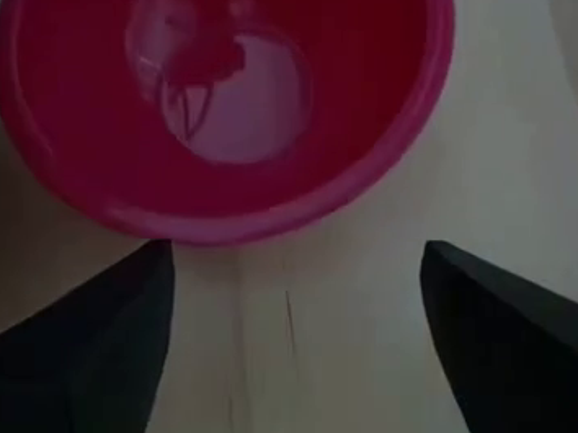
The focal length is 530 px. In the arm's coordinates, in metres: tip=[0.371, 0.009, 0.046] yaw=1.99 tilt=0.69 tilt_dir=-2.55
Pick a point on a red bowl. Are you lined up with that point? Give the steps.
Red bowl: pixel (222, 46)
Going straight down, the gripper lands at: (306, 286)
Gap right in the image ≈ -0.026 m
Gap up in the image ≈ 0.077 m
Image right, in the arm's axes = (cos(yaw), sin(yaw)) = (cos(1.99), sin(1.99)) = (-0.407, 0.913)
Image up, in the arm's axes = (-sin(yaw), cos(yaw)) = (-0.913, -0.407)
Move = gap right * image right + gap up * image up = -0.026 * (-0.407, 0.913) + 0.077 * (-0.913, -0.407) = (-0.060, -0.055) m
New position = tip + move = (0.371, 0.009) + (-0.060, -0.055) = (0.311, -0.046) m
Distance to move = sqrt((-0.060)^2 + (-0.055)^2) = 0.081 m
Lined up (within 0.02 m)? 0.081 >= 0.02, so no
